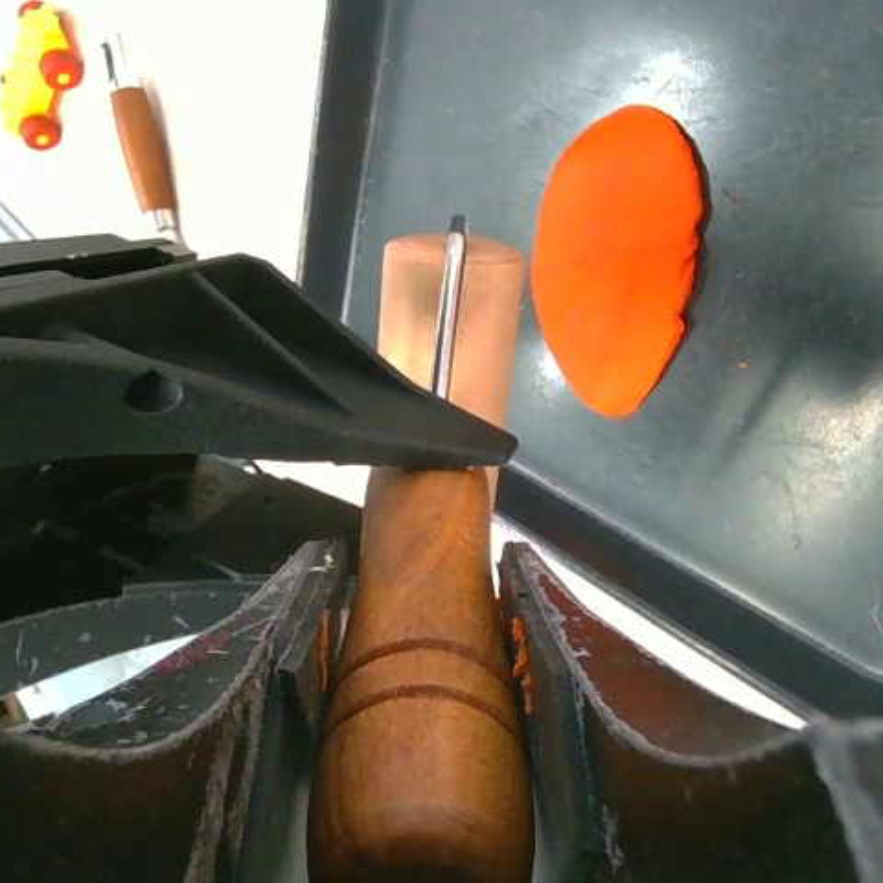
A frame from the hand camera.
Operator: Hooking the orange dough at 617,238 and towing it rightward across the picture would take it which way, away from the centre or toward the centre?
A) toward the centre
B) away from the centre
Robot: B) away from the centre
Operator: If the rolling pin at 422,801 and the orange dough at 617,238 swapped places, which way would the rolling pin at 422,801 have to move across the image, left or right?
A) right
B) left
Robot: A) right
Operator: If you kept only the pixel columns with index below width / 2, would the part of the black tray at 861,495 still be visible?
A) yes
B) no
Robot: B) no
